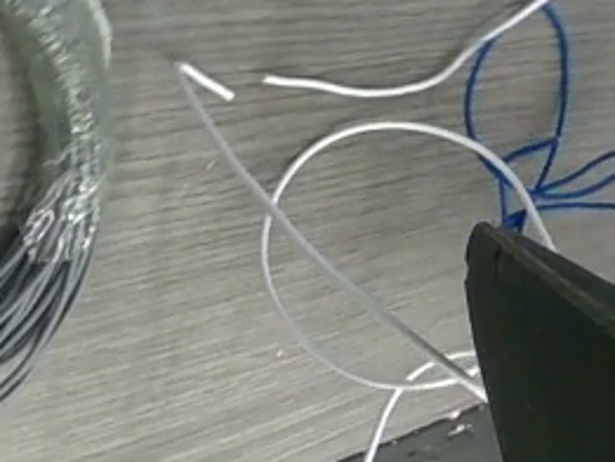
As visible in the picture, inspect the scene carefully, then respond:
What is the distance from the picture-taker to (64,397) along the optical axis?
0.23m

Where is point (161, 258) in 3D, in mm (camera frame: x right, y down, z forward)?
(-35, 6, 220)

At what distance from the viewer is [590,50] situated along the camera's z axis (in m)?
0.29

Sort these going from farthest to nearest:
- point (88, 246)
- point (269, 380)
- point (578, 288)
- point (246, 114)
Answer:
point (269, 380) > point (246, 114) > point (88, 246) > point (578, 288)

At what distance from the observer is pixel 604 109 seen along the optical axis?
0.31m

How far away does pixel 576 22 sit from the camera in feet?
0.90

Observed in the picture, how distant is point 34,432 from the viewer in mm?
225

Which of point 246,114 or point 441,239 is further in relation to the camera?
point 441,239

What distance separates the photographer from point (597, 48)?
0.948ft

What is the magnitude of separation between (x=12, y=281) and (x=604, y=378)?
0.409 ft

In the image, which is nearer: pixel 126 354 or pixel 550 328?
pixel 550 328

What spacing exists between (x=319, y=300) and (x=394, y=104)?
0.06 meters

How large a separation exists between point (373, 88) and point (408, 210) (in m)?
0.05

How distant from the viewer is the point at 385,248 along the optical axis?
275 mm

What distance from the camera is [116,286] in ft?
0.71

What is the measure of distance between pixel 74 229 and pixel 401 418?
18.0 centimetres

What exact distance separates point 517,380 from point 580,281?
1.9 centimetres

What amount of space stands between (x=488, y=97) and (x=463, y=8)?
3.6cm

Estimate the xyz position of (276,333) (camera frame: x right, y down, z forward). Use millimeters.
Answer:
(-9, 28, 264)

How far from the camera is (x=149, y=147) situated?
20.0 cm

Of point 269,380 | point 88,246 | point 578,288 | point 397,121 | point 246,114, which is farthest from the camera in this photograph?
point 269,380

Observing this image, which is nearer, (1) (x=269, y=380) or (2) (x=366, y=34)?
(2) (x=366, y=34)

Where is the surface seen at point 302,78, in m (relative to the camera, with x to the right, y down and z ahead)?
(-0.001, -0.036, 0.218)
